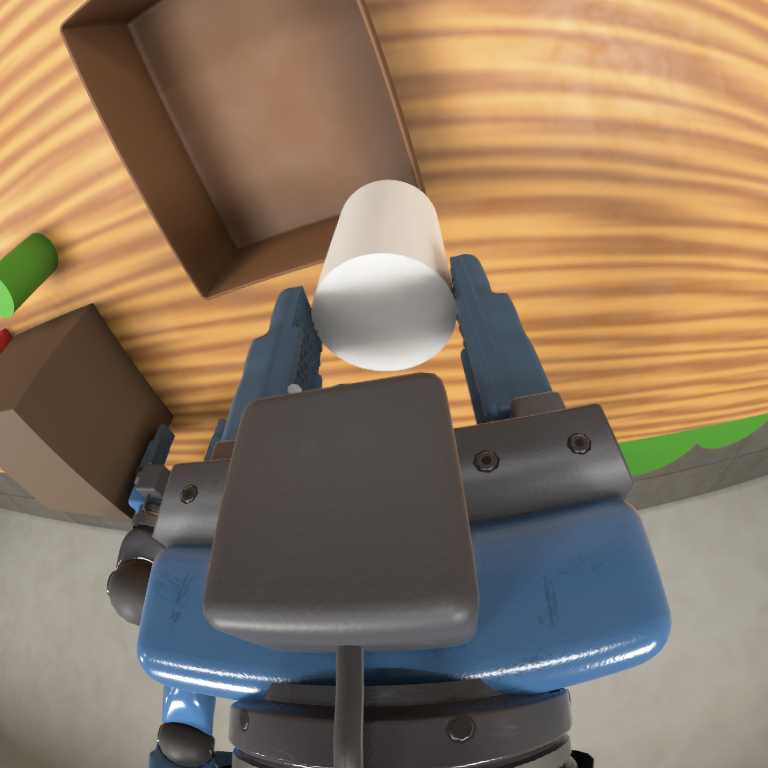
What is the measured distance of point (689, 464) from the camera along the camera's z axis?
2.032m

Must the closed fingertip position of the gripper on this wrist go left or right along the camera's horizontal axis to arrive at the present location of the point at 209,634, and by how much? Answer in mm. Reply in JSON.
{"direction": "left", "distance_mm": 28}

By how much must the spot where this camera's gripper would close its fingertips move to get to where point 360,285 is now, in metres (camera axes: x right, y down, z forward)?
(-0.008, -0.002, -0.013)

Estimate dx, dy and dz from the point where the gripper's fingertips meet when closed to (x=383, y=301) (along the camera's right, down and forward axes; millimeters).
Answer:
(1, 3, -8)

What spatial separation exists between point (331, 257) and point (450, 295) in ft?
0.158

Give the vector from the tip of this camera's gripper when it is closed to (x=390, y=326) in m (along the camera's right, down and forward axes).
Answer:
(0.003, 0.011, 0.000)

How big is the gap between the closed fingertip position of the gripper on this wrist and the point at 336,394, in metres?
0.104

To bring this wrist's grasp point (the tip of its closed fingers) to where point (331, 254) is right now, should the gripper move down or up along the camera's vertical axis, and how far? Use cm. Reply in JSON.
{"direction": "up", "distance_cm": 1.8}

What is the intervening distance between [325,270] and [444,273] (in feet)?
0.147

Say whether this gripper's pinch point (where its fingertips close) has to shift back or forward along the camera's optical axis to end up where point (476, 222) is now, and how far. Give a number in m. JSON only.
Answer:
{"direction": "forward", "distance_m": 0.182}

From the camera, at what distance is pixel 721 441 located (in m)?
1.025

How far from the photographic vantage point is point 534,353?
0.322 feet

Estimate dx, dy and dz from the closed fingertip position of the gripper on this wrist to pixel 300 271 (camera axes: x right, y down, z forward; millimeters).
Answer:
(-82, -78, 225)

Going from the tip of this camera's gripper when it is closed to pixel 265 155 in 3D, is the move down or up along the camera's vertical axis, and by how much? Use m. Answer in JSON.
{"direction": "up", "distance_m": 0.161}

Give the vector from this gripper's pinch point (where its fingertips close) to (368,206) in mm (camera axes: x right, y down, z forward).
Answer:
(-6, -47, 14)

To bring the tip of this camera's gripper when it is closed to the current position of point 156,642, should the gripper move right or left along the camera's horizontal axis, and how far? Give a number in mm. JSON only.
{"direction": "left", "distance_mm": 40}

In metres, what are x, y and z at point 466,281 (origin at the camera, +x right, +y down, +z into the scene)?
(0.027, -0.034, 0.127)

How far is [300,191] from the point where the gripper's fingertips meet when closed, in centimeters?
22.4

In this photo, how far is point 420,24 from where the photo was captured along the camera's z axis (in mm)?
214

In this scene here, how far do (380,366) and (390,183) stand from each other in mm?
99
